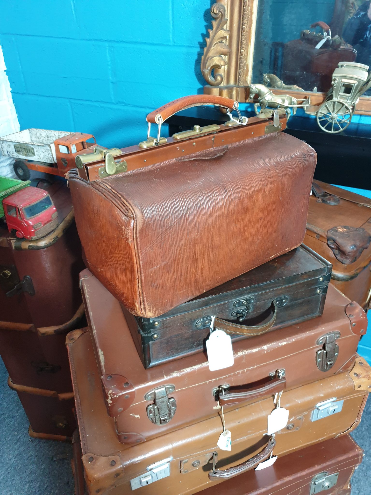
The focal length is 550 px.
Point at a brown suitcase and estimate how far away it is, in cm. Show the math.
Position in the image: (195, 373)
Endpoints: (102, 378), (355, 347)
Apparent span = √((355 − 102)² + (378 − 347)²) = 255 px
Actual span ≈ 48.0 cm
Distance from the camera = focal length × actual span / apparent span = 550 × 48.0 / 255 = 103.5 cm
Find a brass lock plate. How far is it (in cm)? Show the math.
Position in the image: (196, 131)
Endpoints: (172, 137), (219, 126)
Apparent span = √((219 − 172)² + (137 − 126)²) = 48 px
Actual span ≈ 8.6 cm
Distance from the camera = focal length × actual span / apparent span = 550 × 8.6 / 48 = 98.5 cm
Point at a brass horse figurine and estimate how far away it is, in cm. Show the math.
Position in the image: (272, 99)
Endpoints: (250, 92), (296, 108)
Apparent span = √((296 − 250)² + (108 − 92)²) = 49 px
Actual span ≈ 11.8 cm
Distance from the camera = focal length × actual span / apparent span = 550 × 11.8 / 49 = 132.4 cm
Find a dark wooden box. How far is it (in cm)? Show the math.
Position in the image: (237, 305)
Endpoints: (136, 345), (331, 270)
Apparent span = √((331 − 136)² + (345 − 270)²) = 209 px
Actual span ≈ 38.4 cm
Distance from the camera = focal length × actual span / apparent span = 550 × 38.4 / 209 = 101.1 cm
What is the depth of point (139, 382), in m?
0.97
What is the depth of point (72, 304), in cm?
138.6
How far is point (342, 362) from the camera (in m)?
1.15
